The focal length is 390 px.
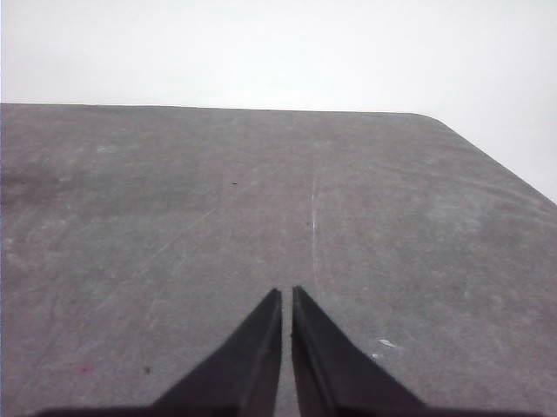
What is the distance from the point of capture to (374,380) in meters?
0.075

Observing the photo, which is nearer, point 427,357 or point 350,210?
point 427,357

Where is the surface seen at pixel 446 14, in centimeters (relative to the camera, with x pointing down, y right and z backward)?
(-32.5, 27.0, -66.5)

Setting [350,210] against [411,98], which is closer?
[350,210]

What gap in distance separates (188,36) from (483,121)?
569 mm

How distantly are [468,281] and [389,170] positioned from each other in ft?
0.713

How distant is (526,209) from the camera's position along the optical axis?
17.73 inches

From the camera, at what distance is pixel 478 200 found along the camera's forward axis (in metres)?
0.464

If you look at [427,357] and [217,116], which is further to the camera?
[217,116]

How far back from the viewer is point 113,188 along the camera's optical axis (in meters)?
0.428

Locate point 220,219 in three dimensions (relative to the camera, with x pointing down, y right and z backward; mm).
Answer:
(12, -65, -389)

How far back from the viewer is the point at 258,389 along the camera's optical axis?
77 millimetres

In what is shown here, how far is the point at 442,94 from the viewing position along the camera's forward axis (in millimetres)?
737

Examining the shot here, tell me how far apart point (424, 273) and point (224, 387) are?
29.6cm

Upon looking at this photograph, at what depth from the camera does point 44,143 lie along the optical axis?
1.699 feet

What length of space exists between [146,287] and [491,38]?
706 millimetres

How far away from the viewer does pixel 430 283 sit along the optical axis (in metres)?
0.327

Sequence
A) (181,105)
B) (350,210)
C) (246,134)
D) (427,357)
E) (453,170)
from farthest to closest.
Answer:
(181,105) → (246,134) → (453,170) → (350,210) → (427,357)

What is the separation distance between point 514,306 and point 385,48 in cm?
51.4

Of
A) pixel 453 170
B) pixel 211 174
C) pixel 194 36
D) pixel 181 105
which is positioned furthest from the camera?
pixel 181 105

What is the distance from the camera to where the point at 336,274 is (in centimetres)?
32.9

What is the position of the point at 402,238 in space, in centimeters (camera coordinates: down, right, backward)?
(3.0, 11.3, -38.2)

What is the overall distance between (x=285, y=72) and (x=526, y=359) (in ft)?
1.853
